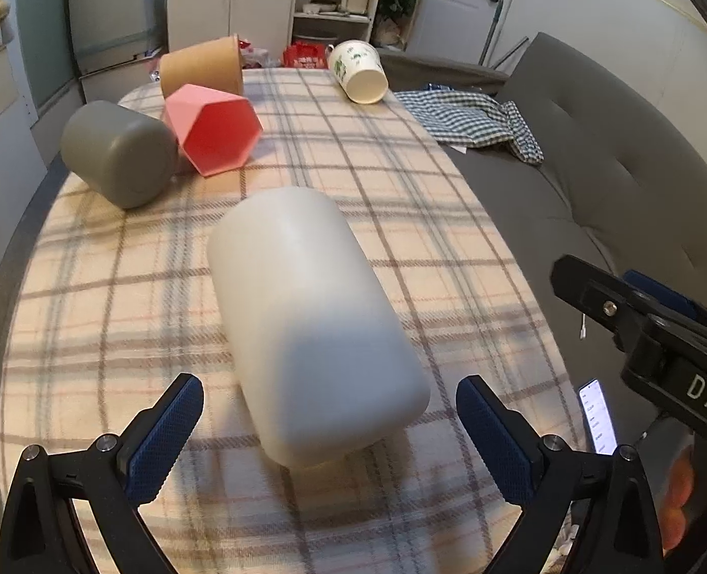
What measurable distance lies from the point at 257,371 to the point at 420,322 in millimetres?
114

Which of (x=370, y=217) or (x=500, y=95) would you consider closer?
(x=370, y=217)

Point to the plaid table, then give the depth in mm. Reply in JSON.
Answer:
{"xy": [442, 225], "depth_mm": 238}

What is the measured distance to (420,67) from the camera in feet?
2.77

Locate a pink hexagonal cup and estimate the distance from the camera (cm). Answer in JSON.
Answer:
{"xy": [214, 130], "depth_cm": 19.2}

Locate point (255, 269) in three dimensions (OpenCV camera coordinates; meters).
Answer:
(-0.035, -0.006, 0.107)

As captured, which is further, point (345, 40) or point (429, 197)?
point (345, 40)

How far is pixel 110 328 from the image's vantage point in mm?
138

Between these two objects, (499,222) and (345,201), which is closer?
(345,201)

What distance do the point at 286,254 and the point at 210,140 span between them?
154 mm

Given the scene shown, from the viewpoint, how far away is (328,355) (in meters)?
0.09

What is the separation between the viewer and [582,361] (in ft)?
1.47

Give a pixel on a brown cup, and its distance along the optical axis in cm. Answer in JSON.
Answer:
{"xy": [203, 70], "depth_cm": 23.3}

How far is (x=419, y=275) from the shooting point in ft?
0.67

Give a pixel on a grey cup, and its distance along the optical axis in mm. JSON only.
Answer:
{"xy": [119, 153], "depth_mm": 143}

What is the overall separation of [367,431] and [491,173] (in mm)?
789

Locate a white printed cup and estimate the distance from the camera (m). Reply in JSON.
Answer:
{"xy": [359, 70], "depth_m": 0.299}

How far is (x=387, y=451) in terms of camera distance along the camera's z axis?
0.456ft

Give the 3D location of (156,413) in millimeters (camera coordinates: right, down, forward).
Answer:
(-58, 38, 74)

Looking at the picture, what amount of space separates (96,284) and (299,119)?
0.25 meters

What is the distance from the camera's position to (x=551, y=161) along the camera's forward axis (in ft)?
2.54

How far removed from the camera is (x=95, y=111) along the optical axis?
5.82 inches
